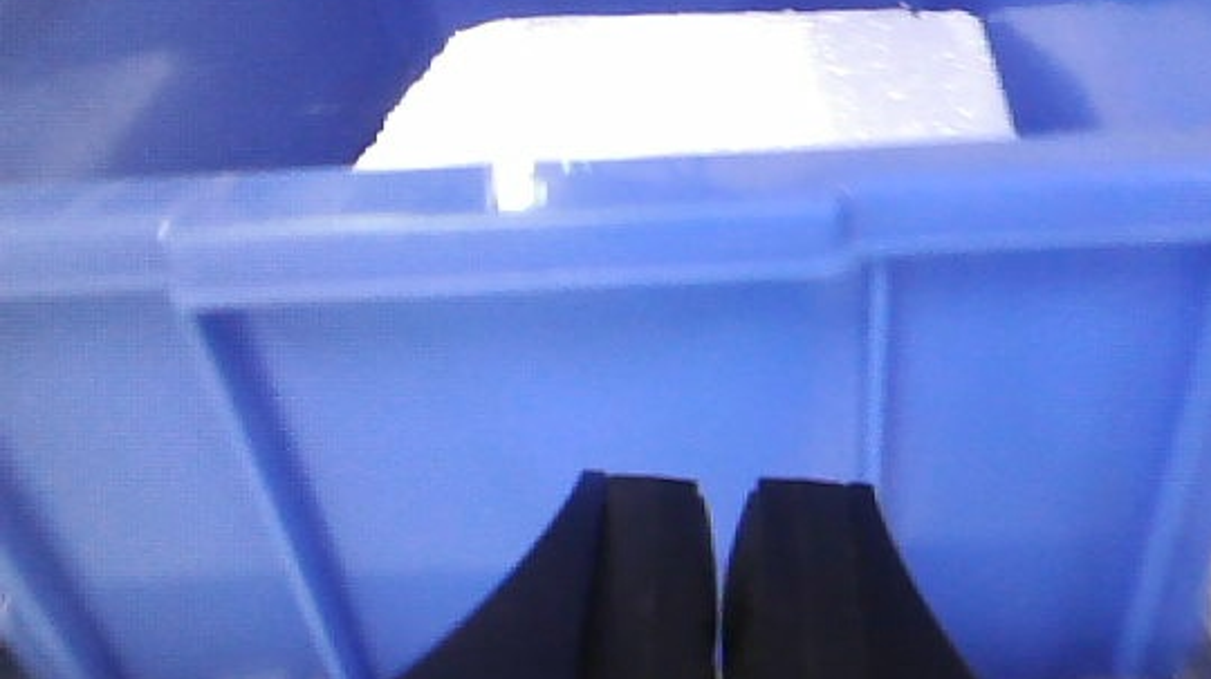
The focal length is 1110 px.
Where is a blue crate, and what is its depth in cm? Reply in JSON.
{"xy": [671, 227], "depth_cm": 19.0}
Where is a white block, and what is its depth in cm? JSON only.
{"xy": [696, 84], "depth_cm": 45.3}
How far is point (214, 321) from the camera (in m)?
0.218
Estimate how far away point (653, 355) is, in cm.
22.8
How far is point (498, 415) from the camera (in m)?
0.239
